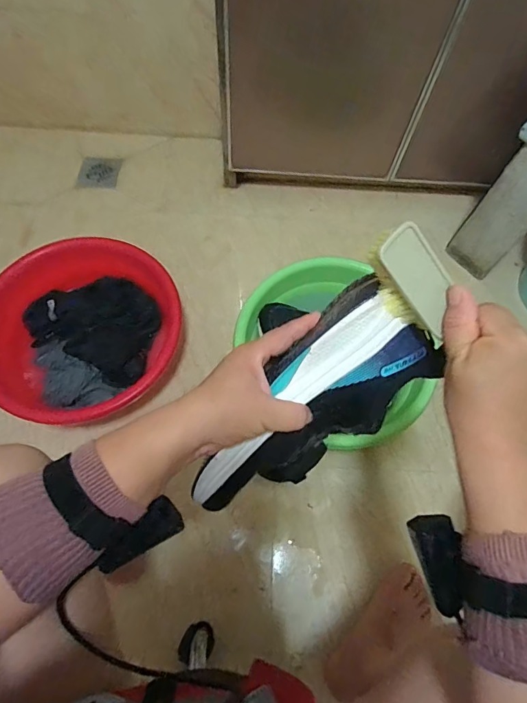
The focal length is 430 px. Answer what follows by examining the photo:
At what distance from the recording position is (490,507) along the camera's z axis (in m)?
0.29

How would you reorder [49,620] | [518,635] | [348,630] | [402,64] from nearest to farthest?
1. [518,635]
2. [49,620]
3. [348,630]
4. [402,64]

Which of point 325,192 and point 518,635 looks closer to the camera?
point 518,635

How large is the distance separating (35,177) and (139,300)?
1.521 feet

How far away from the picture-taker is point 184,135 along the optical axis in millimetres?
1155

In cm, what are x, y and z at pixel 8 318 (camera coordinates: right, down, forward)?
(-48.9, -6.4, 82.6)

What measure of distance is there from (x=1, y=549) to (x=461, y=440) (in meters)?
0.32

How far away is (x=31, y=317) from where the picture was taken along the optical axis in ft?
2.78

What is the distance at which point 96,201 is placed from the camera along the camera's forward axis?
3.465 feet

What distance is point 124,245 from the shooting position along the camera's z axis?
0.86 m

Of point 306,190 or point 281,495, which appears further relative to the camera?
point 306,190

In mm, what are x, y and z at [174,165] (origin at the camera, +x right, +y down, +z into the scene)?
(-230, -479, 1099)

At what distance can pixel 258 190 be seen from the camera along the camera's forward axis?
1.06m

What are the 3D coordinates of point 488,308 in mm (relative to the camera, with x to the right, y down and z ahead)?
(170, -33, 321)

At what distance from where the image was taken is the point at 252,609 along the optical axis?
2.393 ft

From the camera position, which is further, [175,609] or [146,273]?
[146,273]

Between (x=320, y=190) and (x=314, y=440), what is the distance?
812 mm

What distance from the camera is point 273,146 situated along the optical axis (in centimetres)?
93.9

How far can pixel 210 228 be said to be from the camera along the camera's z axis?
1044 millimetres

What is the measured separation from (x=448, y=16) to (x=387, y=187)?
36.1cm

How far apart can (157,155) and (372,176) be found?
553mm

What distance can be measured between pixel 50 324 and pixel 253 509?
536 millimetres

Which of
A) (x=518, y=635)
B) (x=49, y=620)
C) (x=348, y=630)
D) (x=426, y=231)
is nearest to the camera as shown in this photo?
(x=518, y=635)
